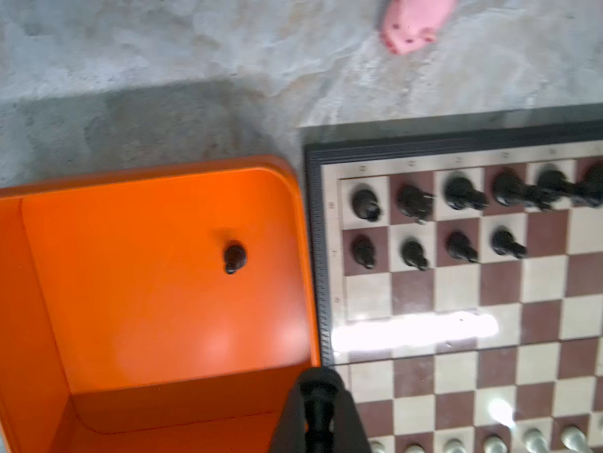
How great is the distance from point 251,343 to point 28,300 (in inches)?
5.81

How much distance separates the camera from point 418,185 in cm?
21.9

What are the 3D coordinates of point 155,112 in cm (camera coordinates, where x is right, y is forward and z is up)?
(-9.3, 22.1, 6.8)

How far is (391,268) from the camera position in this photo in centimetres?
23.3

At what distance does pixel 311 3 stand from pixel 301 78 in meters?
0.04

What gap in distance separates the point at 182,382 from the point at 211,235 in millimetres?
109

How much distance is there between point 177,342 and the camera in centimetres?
25.7

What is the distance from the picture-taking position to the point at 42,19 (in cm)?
20.6

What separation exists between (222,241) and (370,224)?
0.10m

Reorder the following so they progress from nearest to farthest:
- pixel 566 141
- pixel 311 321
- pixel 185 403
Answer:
pixel 311 321 → pixel 566 141 → pixel 185 403

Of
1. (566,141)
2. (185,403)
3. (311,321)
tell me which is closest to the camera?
(311,321)

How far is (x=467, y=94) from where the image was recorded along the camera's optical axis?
220mm

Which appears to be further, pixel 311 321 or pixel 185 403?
pixel 185 403

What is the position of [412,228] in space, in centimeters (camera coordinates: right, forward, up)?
(7.4, 22.6, -0.1)

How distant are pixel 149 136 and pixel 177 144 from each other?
18 millimetres

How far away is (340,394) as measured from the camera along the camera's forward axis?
93mm

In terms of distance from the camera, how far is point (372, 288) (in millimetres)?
236

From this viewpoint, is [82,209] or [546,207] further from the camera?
[82,209]

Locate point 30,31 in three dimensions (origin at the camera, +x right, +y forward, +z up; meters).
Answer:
(-0.163, 0.208, 0.110)

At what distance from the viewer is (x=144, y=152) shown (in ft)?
0.74

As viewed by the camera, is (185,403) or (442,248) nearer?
(442,248)

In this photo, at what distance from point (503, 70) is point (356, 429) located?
230 millimetres

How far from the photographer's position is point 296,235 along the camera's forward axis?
0.781 feet
